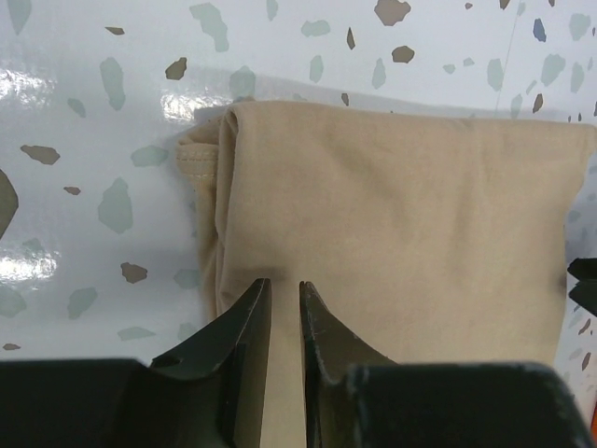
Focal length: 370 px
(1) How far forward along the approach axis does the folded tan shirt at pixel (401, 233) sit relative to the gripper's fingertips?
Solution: Approximately 1.6 inches.
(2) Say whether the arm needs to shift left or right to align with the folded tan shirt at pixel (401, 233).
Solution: Right.
